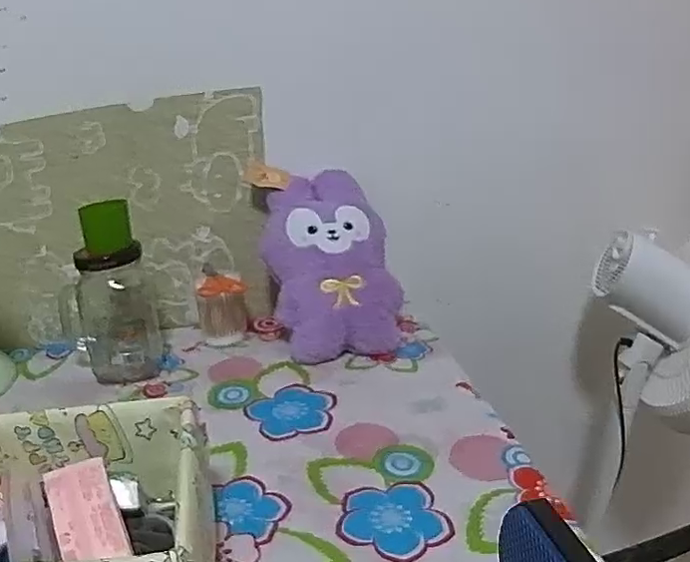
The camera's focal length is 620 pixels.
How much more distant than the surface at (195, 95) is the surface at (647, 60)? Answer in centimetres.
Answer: It's 11.1 cm deeper.
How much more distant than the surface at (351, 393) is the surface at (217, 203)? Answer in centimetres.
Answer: It's 14.3 cm deeper.
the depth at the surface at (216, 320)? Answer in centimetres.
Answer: It's 66.9 cm away.
